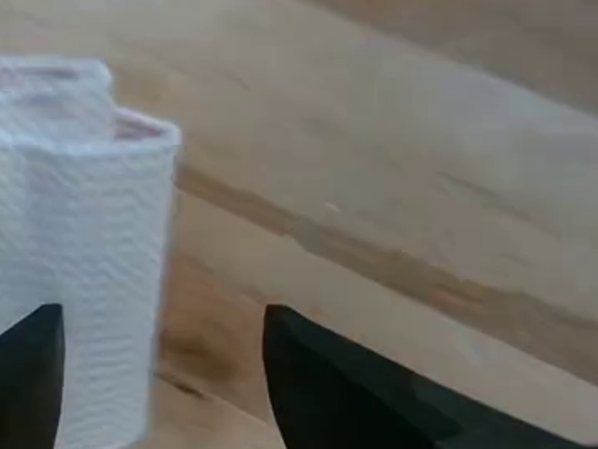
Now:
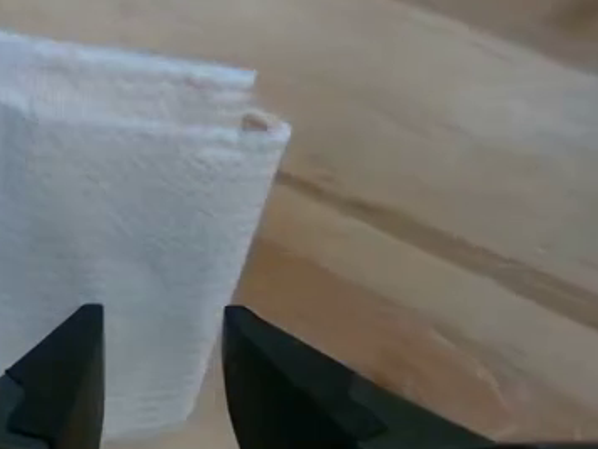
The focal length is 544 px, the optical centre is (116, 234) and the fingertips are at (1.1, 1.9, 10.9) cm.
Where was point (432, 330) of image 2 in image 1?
[241, 292]
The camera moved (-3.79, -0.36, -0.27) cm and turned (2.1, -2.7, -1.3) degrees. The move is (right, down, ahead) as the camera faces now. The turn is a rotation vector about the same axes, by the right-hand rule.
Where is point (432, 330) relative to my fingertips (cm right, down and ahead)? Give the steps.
In image 1: (241, 292)
Lens distortion: small
Corrected for the turn = (241, 292) rotated by (-2.1, 2.7, 1.3) degrees = (267, 316)
Parallax in x = 267 - 432 = -165 px
Pixels from centre = 267 - 116 = 151 px
Depth = (focal length * move right - pixels from centre * move ahead) / parallax = (544 * (-3.79) - 151 * (-0.27)) / (-165) = (-2061.76 - (-40.77)) / (-165) = -2020.99 / (-165) = 12.2 cm
Right of the camera = (x - centre x) * depth / focal length = (432 - 116) * 12.2 / 544 = 7.1 cm
Down from the camera = (y - centre y) * depth / focal length = (330 - 234) * 12.2 / 544 = 2.2 cm
From the fingertips = (right, down, depth) - fingertips = (7.1, 2.2, 12.2) - (1.1, 1.9, 10.9) = (6.0, 0.3, 1.3) cm
Between the fingers? no
